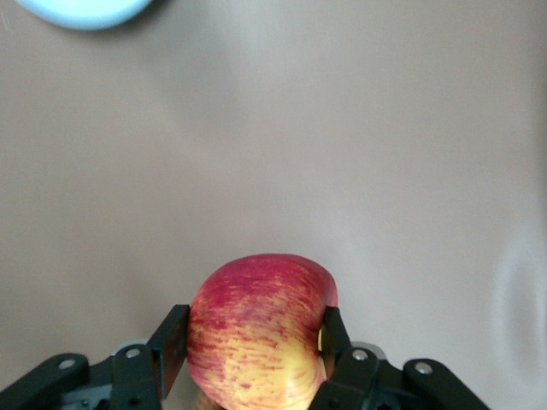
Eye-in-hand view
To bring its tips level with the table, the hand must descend 258 mm.
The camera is 401 mm above the table.
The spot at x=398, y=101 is 0 mm above the table.
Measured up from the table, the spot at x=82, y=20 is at 17 mm.
